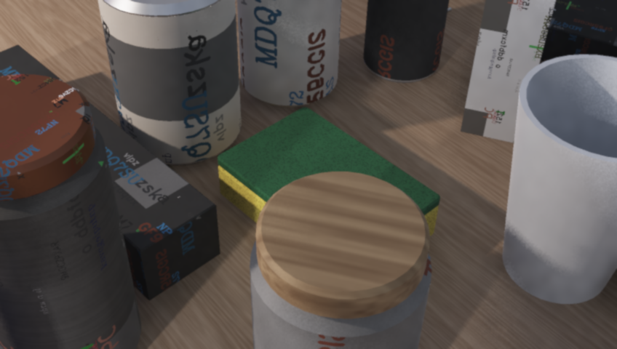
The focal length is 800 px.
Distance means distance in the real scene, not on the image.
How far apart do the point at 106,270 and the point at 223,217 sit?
0.128 meters

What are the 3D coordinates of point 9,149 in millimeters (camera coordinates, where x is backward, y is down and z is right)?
(-278, -9, -104)

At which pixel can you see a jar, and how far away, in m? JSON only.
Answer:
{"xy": [340, 266], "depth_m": 0.283}

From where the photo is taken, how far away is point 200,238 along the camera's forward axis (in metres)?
0.405

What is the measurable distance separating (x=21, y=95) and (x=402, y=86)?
29.8cm

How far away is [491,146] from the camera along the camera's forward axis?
496mm

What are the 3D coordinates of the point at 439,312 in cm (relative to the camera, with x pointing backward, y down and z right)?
(-40.1, 6.9, 6.6)

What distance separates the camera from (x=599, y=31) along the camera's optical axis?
0.543 metres

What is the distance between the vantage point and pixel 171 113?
446 millimetres

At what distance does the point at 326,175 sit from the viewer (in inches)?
12.52

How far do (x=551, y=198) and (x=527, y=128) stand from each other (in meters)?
0.034

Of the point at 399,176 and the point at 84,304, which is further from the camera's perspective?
the point at 399,176

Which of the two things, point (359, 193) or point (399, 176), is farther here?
point (399, 176)

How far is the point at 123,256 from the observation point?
340mm

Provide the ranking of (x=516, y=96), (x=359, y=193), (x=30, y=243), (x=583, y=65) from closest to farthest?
(x=30, y=243)
(x=359, y=193)
(x=583, y=65)
(x=516, y=96)

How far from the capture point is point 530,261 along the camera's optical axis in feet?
1.295

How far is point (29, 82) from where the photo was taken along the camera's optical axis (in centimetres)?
30.6
